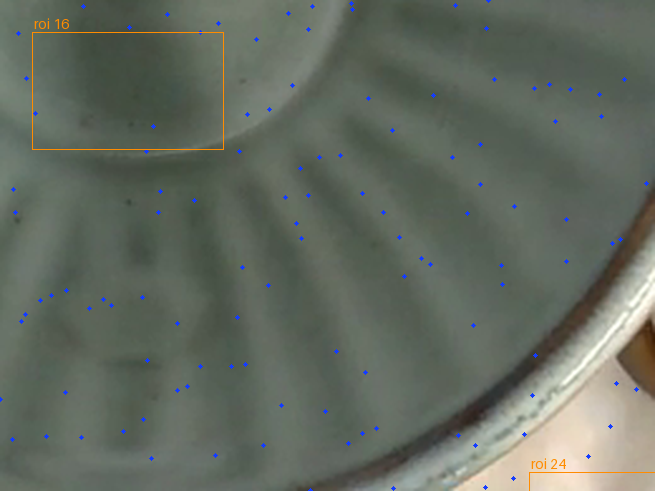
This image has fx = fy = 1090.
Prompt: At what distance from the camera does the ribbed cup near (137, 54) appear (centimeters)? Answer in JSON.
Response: {"estimate_cm": 12.6}

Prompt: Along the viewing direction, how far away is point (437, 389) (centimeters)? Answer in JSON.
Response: {"estimate_cm": 9.3}

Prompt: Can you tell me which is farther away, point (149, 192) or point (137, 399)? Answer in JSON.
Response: {"estimate": "point (149, 192)"}

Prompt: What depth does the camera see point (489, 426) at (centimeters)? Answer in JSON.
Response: {"estimate_cm": 8.6}

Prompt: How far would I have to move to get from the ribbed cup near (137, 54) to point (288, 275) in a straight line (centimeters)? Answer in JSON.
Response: {"estimate_cm": 3.5}

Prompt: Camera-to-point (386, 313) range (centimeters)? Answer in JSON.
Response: {"estimate_cm": 10.2}

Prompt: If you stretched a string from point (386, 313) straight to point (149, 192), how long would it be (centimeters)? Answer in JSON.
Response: {"estimate_cm": 3.5}

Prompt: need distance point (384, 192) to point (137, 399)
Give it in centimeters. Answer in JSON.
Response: {"estimate_cm": 3.3}

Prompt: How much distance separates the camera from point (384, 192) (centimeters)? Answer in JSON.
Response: {"estimate_cm": 11.2}

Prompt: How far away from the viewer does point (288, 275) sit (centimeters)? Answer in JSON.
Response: {"estimate_cm": 11.0}

